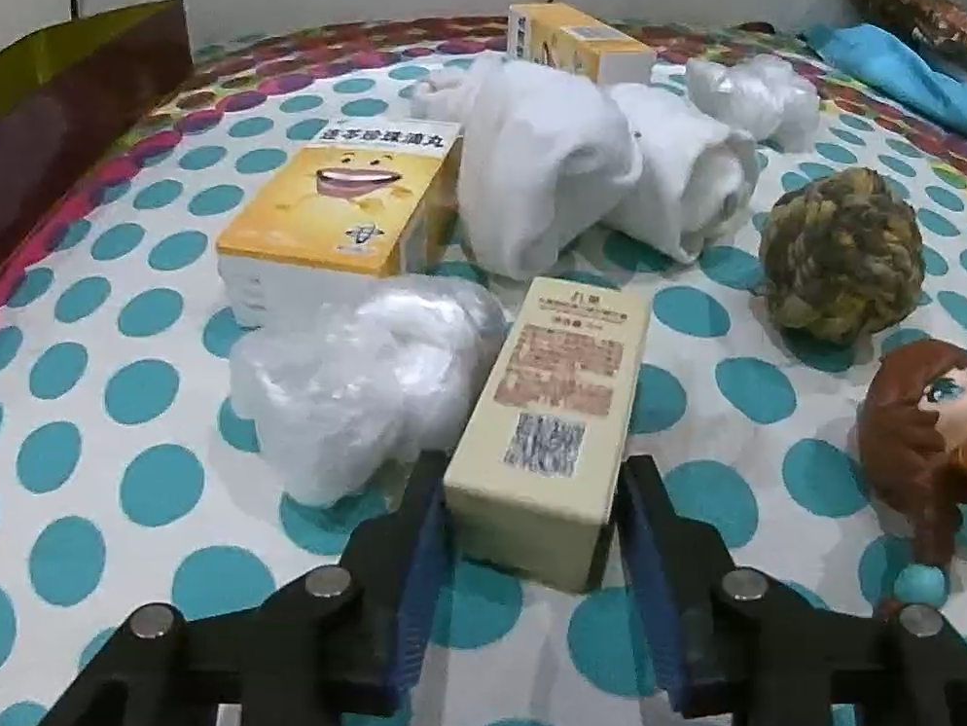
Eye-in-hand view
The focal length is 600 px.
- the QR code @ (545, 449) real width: 12 mm
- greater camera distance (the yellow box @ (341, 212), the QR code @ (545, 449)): the yellow box
